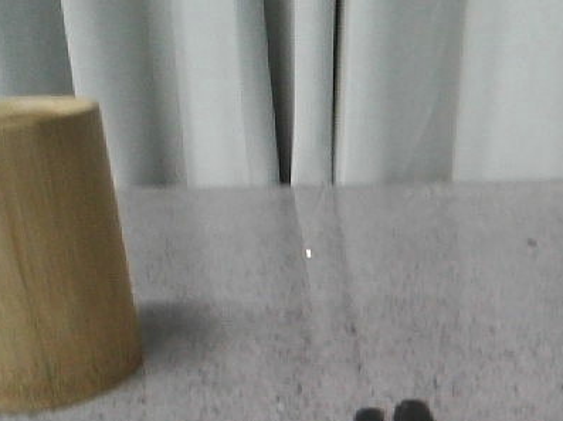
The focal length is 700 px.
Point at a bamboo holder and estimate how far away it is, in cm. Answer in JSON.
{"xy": [36, 254], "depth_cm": 28.4}
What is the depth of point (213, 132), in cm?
67.7
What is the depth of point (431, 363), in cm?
34.6
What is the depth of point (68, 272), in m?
0.294
